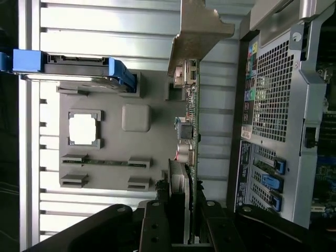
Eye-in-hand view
1. Checking: how far is point (x=213, y=97) from my camera right now? I need it in centimetres. Reply in plain English.
In this image, the depth of point (x=213, y=97) is roughly 35.3cm.
2. how far away is point (x=136, y=180) from the camera in this shot
I need it in centimetres. Reply in plain English.
Along the camera's viewing axis, point (x=136, y=180) is 34.4cm out.
3. What depth would a depth sensor at the camera report for point (x=324, y=208)? I need it in centimetres. Reply in plain English.
Relative to the camera, point (x=324, y=208) sits at a depth of 34.1cm.
4. Give the 3D distance separating point (x=213, y=97) and point (x=8, y=46). I need it in centimetres. Reply in plain English.
The actual distance between point (x=213, y=97) and point (x=8, y=46) is close to 134.9cm.
